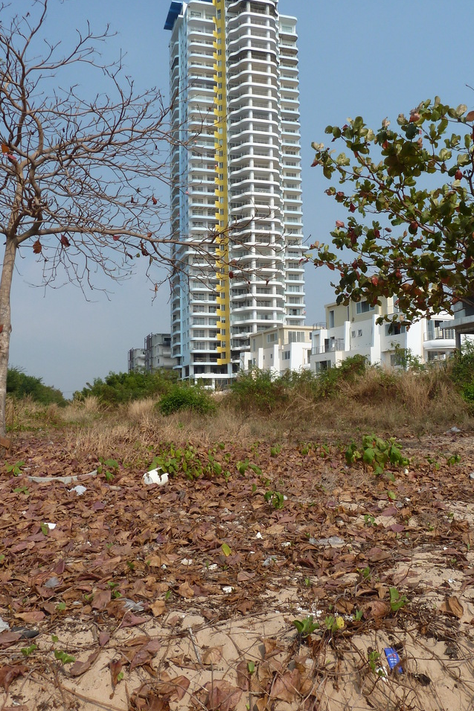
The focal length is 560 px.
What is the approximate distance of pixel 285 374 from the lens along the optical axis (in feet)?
55.4

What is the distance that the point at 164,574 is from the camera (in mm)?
3165

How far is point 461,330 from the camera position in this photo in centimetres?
2852

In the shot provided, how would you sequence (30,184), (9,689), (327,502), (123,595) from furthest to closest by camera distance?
(30,184) > (327,502) > (123,595) > (9,689)

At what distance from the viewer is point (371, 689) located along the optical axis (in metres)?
2.24

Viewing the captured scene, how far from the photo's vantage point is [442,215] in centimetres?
615

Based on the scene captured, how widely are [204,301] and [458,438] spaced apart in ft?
199

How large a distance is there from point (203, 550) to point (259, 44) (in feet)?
270

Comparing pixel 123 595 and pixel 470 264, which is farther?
pixel 470 264

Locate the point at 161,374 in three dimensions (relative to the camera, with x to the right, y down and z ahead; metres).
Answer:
(-3.01, 0.77, 22.14)

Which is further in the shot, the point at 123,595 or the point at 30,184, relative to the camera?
the point at 30,184

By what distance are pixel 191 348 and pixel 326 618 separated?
68.0 metres

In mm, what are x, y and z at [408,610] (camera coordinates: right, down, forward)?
(812, 1208, 2639)

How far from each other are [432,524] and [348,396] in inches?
438

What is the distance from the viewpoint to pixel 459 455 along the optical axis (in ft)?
23.0

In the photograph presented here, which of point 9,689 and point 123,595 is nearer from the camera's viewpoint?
point 9,689

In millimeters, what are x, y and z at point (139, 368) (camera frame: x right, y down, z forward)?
(-4631, 639, 26550)

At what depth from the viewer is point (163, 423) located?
36.8 ft

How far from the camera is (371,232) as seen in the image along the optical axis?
22.7 ft

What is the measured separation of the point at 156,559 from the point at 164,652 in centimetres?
94

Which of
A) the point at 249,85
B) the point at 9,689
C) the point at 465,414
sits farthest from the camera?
the point at 249,85

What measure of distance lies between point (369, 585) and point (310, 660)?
63 centimetres

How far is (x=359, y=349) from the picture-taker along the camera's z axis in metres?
40.2
